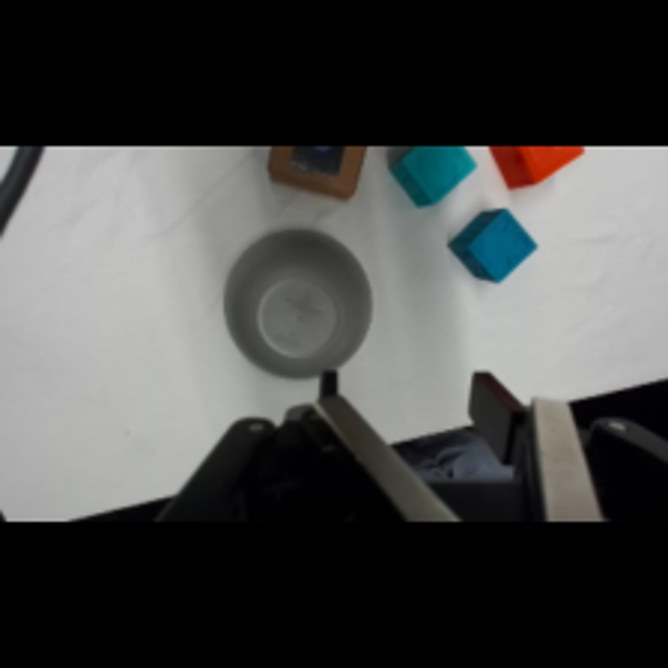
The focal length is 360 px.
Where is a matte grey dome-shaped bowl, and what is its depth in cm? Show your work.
Position in the image: (296, 302)
Opposite edges: (299, 231), (299, 377)
Apparent size = 377 − 231 = 146 px
True size ≈ 16.8 cm
Depth = focal length × true size / apparent size = 360 × 16.8 / 146 = 41.4 cm
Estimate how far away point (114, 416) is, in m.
0.444
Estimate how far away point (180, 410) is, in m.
0.450
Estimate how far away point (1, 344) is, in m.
0.411
